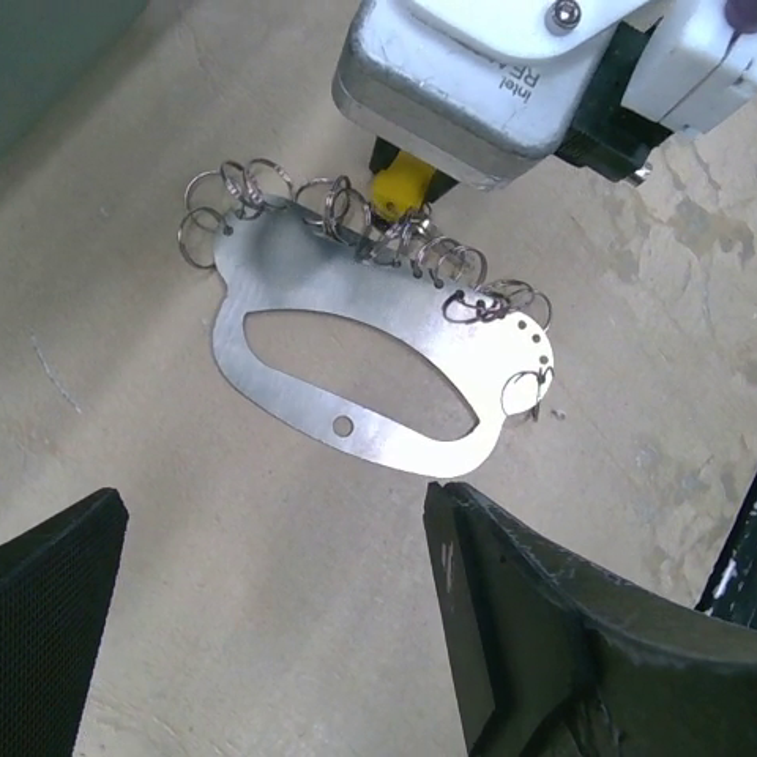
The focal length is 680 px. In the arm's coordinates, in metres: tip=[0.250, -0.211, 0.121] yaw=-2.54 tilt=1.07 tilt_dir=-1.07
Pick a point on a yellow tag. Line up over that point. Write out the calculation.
Yellow tag: pixel (401, 180)
Spot straight below the gripper: (243, 510)
Error right in the image ≈ 0.058 m
Error up in the image ≈ 0.130 m
Image right, in the arm's axes = (cos(yaw), sin(yaw)) = (cos(-2.54), sin(-2.54)) = (-0.824, -0.566)
Image up, in the arm's axes = (-sin(yaw), cos(yaw)) = (0.566, -0.824)
Move = error right * image right + error up * image up = 0.058 * (-0.824, -0.566) + 0.130 * (0.566, -0.824) = (0.026, -0.140) m
Target = tip + move = (0.250, -0.211) + (0.026, -0.140) = (0.276, -0.351) m
Length of the move = sqrt(0.026^2 + (-0.140)^2) = 0.142 m
Lined up to begin with (within 0.02 m)? 0.142 >= 0.02, so no
